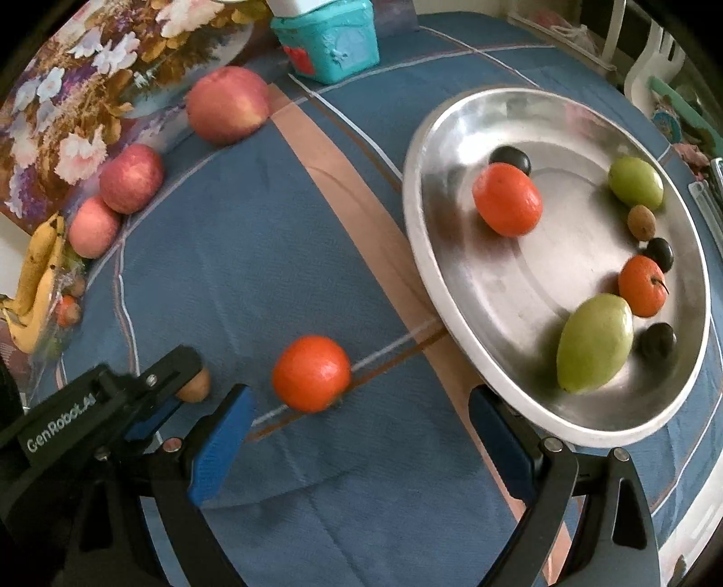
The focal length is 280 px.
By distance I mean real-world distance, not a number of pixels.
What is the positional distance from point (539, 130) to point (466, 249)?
12.8 cm

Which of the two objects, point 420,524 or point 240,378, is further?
point 240,378

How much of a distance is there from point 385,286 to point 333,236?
0.135 ft

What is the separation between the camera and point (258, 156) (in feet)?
0.600

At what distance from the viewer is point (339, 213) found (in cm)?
15.4

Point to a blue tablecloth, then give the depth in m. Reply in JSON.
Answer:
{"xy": [253, 235], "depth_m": 0.164}

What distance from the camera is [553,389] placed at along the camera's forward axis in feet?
0.361

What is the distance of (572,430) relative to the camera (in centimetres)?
8.2

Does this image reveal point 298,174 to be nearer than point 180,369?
No

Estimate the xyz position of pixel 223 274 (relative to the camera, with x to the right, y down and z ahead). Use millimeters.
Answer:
(-88, -23, 163)

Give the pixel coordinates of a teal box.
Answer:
[334,40]

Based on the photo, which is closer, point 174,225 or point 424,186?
point 424,186

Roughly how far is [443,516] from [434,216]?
15.5cm

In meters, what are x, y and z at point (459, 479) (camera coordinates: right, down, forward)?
(0.050, 0.086, 0.115)

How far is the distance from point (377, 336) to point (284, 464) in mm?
88

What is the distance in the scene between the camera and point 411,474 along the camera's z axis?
0.394ft

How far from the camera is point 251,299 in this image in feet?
0.509

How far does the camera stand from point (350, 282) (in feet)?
0.479

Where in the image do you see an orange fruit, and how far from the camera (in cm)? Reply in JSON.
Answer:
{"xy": [312, 372], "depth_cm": 11.3}

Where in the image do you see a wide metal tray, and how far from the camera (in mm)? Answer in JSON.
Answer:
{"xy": [452, 270], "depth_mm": 125}

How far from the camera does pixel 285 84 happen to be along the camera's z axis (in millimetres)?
218
